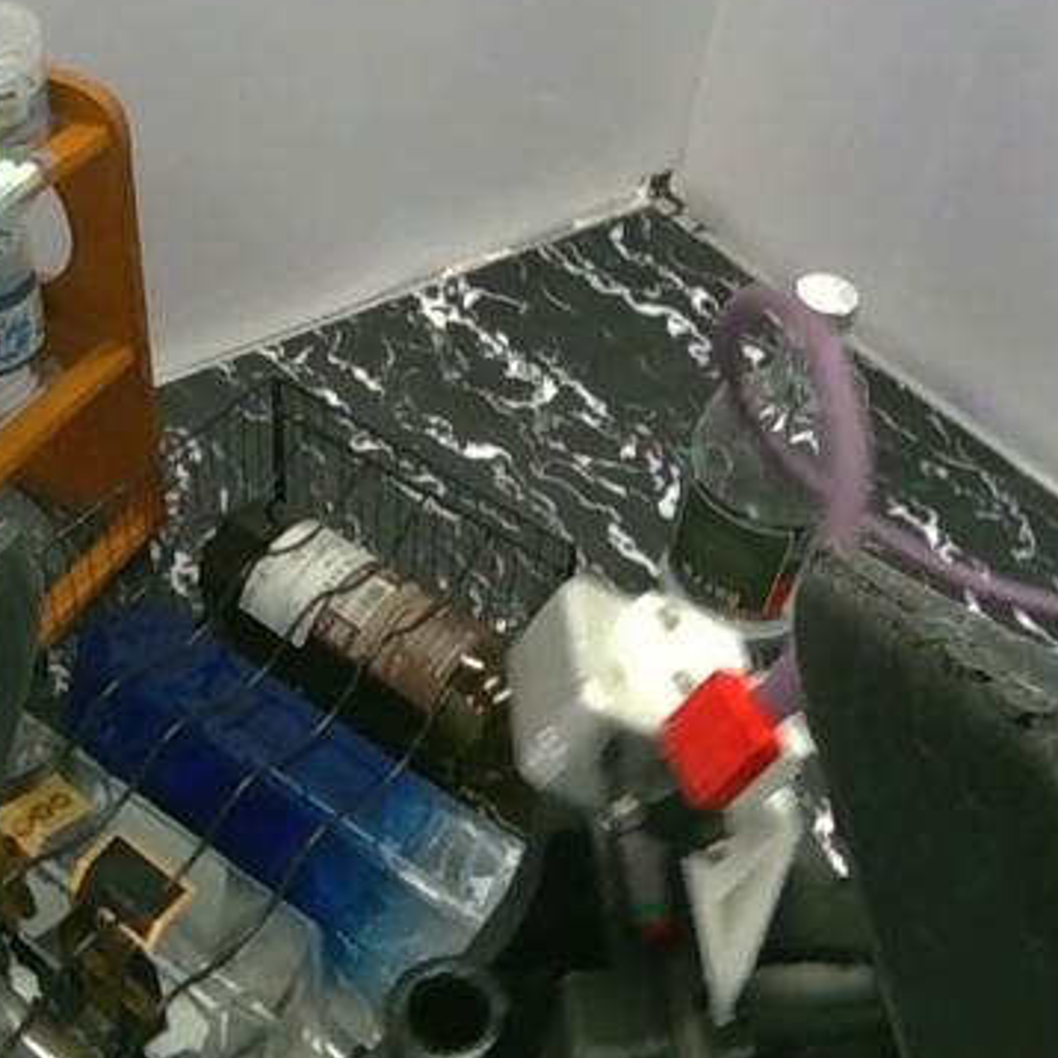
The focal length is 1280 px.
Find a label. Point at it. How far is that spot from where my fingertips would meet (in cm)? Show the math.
Where the fingertips would meet: at (408, 549), depth ≈ 14.9 cm
Label: at (326, 592), depth ≈ 67.1 cm
Ahead = object depth - fingertip depth = 67.1 - 14.9 = 52.2 cm
Right of the fingertips ≈ -5.1 cm
Down from the fingertips ≈ 8.5 cm
Distance = sqrt(ahead^2 + right^2 + down^2) = sqrt(52.2^2 + (-5.1)^2 + 8.5^2) = 53.1 cm
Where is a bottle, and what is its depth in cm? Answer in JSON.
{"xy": [743, 533], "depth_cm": 70.0}
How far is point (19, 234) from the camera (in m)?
0.651
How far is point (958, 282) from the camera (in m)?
0.949
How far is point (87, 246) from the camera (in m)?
0.660
